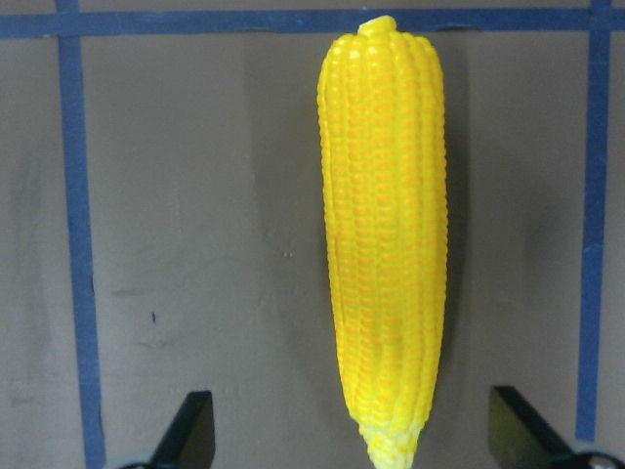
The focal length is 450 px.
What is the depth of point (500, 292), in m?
0.213
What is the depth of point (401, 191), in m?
0.166
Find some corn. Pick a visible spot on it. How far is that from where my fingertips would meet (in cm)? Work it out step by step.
Where the fingertips would meet: at (348, 399), depth ≈ 16.0 cm
Corn: at (381, 78), depth ≈ 15.9 cm
Ahead = object depth − fingertip depth = 15.9 − 16.0 = -0.1 cm
Right of the fingertips ≈ 1.2 cm
Down from the fingertips ≈ -11.3 cm
Total distance = √(ahead² + right² + down²) = √((-0.1)² + 1.2² + (-11.3)²) = 11.4 cm
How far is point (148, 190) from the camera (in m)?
0.204
